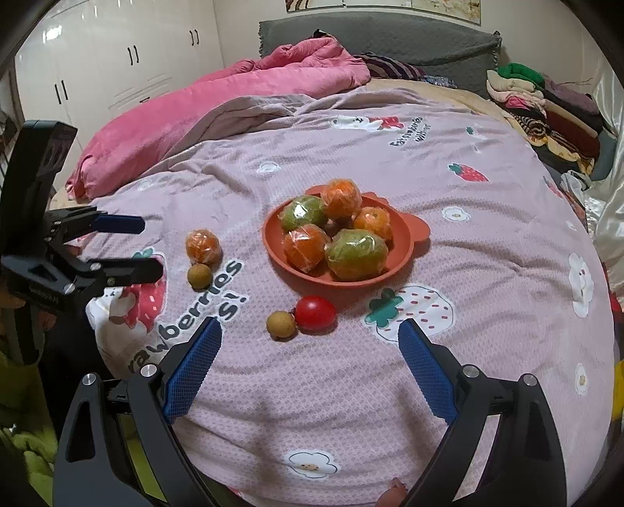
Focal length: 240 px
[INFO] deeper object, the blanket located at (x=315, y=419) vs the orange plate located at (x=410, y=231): orange plate
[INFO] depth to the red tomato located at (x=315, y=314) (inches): 7
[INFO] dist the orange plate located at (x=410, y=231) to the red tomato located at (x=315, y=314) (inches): 5
